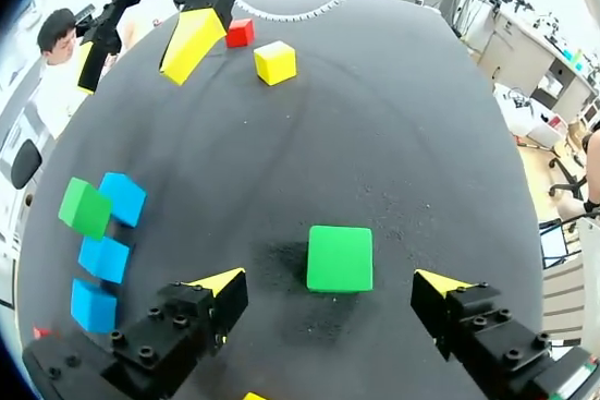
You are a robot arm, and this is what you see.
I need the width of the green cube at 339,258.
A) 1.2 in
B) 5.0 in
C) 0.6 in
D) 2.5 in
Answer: A) 1.2 in
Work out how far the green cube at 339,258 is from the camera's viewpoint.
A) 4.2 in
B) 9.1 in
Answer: A) 4.2 in
